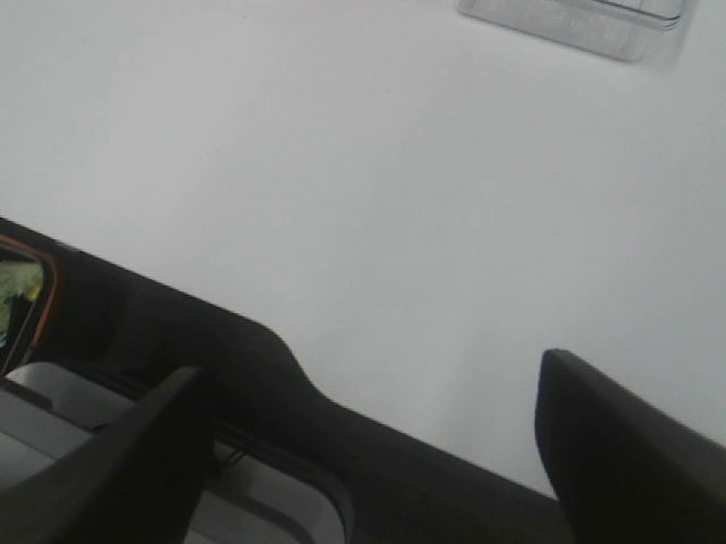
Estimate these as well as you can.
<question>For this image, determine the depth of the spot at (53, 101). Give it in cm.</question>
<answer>The spot at (53, 101) appears at a camera distance of 38.8 centimeters.</answer>
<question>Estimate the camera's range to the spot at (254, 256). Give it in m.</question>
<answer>In this image, the depth of the spot at (254, 256) is roughly 0.349 meters.</answer>
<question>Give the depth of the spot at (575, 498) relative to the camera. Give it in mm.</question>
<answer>The camera sees the spot at (575, 498) at a depth of 101 millimeters.</answer>
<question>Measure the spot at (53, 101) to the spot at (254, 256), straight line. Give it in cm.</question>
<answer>The straight-line distance between the spot at (53, 101) and the spot at (254, 256) is 18.1 centimeters.</answer>
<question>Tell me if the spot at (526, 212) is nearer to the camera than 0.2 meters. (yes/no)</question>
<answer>No.</answer>
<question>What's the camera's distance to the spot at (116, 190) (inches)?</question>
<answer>The spot at (116, 190) appears at a camera distance of 14.5 inches.</answer>
